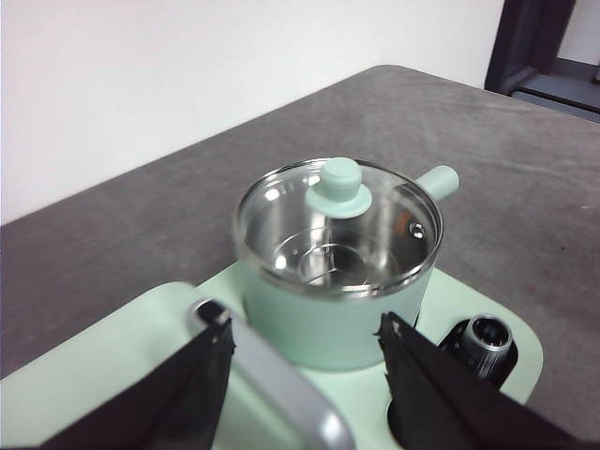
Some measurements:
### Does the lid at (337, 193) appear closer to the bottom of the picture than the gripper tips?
no

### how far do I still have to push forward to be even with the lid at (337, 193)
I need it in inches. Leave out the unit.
7.3

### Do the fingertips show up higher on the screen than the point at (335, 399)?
yes

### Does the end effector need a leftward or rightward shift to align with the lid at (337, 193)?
right

